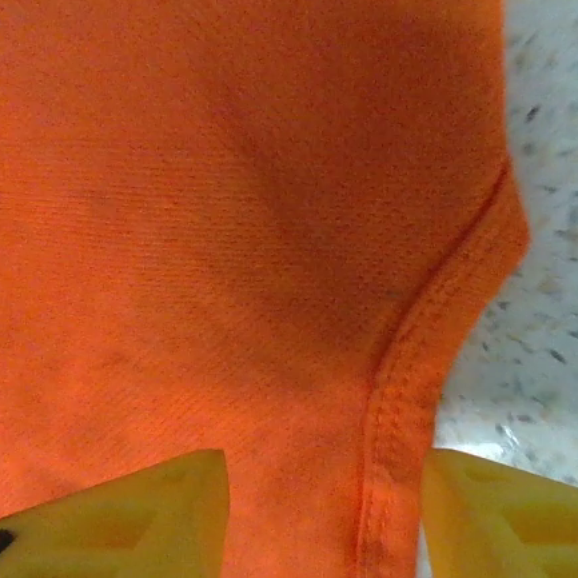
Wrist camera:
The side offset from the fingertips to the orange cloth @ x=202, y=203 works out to 2.4 cm left.
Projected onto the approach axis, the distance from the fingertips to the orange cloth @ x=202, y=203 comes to 3.2 cm.
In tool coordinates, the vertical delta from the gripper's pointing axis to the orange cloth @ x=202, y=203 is 4.0 cm up.
